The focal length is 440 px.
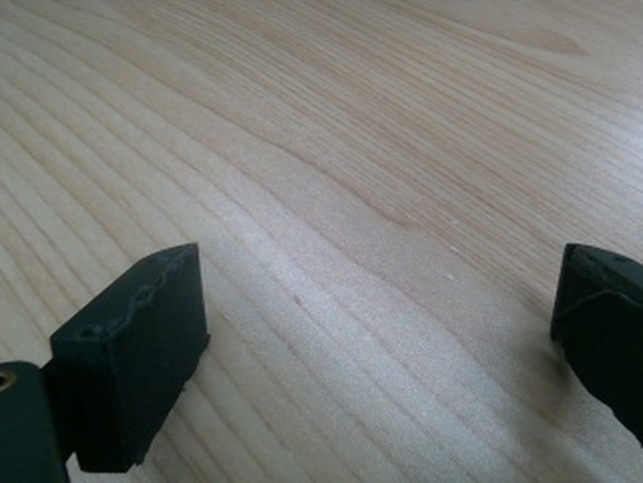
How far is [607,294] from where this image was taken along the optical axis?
71 millimetres

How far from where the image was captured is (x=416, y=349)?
0.322 feet

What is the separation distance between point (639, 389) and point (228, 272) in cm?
8.7

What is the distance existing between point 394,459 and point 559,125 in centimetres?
10.6

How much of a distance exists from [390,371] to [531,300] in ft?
0.13

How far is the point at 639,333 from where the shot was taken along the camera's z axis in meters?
0.06

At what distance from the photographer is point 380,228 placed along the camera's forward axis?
11.3 centimetres

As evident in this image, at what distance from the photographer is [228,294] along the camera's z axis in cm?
10.7

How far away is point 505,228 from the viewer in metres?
0.11

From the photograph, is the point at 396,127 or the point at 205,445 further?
the point at 396,127

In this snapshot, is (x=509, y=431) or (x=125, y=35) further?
(x=125, y=35)

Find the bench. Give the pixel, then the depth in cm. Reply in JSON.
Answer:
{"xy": [370, 151], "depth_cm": 12.6}

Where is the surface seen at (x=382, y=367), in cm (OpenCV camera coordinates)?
(1.4, 2.8, 9.7)

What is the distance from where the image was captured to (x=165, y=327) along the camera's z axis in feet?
0.24

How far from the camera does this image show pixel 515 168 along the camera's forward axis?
12.1 centimetres

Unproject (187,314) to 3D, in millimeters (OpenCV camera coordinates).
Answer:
(-24, 14, 81)
